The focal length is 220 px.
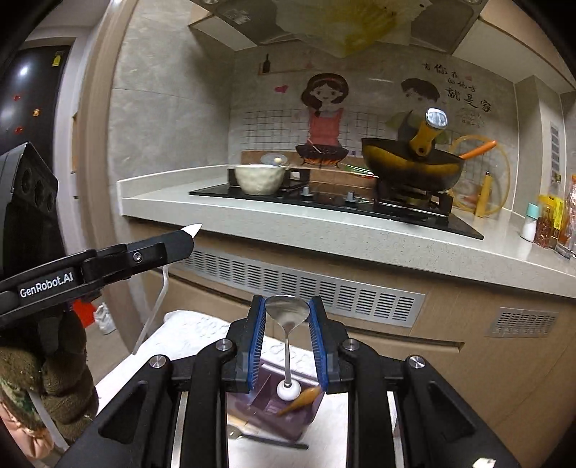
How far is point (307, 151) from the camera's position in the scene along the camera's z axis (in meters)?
0.873

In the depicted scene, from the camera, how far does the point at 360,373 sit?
0.066m

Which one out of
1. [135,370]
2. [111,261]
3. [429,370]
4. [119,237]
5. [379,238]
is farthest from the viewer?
[119,237]

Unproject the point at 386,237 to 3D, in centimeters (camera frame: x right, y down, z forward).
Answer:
(14.8, -1.1, 31.0)

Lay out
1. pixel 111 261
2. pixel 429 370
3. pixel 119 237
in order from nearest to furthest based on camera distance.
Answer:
1. pixel 429 370
2. pixel 111 261
3. pixel 119 237

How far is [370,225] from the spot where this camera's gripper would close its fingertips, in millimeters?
239

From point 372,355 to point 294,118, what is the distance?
95.7 cm

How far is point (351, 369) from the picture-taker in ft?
0.236

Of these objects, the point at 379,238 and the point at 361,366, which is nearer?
the point at 361,366

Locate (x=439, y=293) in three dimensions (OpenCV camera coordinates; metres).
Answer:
(0.276, 0.090, 0.326)

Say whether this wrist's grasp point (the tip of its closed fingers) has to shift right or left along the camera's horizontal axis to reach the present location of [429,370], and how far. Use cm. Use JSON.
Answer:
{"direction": "right", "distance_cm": 5.2}

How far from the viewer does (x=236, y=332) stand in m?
0.092

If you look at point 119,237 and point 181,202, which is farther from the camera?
point 119,237

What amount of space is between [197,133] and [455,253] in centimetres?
92.0

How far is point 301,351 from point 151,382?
18.40 inches

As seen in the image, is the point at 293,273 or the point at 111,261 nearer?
the point at 111,261

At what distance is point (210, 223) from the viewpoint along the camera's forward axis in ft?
1.365

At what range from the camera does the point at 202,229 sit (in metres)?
0.429

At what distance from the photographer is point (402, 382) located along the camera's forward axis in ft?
0.212

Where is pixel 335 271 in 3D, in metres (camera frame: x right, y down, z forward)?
(0.086, 0.048, 0.385)

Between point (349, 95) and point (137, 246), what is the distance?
36.34 inches

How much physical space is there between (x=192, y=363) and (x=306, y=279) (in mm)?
347

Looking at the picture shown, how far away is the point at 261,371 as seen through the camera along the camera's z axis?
329 mm

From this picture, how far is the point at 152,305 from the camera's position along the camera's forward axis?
67.6cm

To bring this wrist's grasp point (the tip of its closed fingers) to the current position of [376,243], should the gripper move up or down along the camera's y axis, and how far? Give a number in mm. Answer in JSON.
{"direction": "up", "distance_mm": 38}

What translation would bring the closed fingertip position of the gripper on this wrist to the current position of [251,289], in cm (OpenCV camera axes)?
(-7.7, 6.1, 33.8)

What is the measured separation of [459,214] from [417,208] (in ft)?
0.842
